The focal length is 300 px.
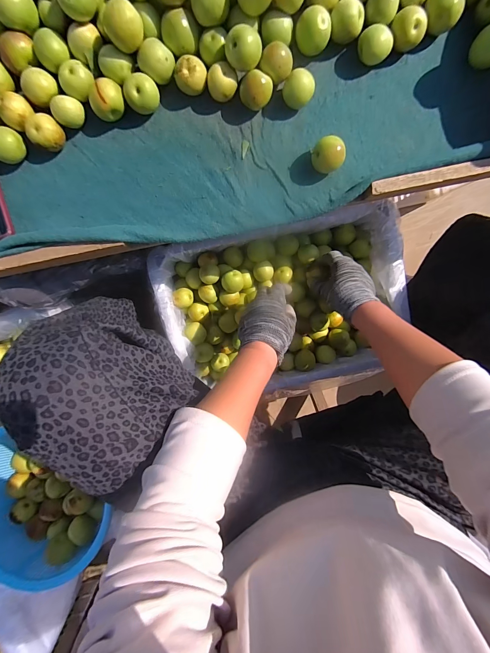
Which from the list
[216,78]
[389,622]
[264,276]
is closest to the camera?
[389,622]

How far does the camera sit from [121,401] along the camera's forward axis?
0.298 meters

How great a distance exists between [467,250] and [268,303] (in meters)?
0.315

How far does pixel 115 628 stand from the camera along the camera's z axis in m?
0.177

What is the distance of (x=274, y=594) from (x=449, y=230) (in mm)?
568

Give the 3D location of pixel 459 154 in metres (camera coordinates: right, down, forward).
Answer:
(0.245, -0.197, 0.341)

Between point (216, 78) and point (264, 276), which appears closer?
point (216, 78)

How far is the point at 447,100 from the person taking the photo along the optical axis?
355 millimetres

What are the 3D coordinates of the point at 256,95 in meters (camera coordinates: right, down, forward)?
(0.013, -0.253, 0.328)

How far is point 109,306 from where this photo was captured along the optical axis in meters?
0.495

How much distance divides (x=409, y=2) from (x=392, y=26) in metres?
0.029

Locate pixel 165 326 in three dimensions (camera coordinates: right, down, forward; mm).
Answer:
(-136, 0, 510)

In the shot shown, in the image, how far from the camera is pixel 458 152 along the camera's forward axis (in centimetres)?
34.2

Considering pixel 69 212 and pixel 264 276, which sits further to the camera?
pixel 264 276

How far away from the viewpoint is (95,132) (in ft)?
1.177

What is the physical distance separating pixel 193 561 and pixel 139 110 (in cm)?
44.3

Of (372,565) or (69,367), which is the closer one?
(372,565)

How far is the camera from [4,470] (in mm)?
551

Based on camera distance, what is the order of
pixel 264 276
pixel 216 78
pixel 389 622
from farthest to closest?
pixel 264 276
pixel 216 78
pixel 389 622

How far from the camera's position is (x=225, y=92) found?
0.330m

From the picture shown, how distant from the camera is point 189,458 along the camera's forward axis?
278 mm

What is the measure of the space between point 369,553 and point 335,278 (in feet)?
1.123

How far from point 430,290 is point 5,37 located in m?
0.629
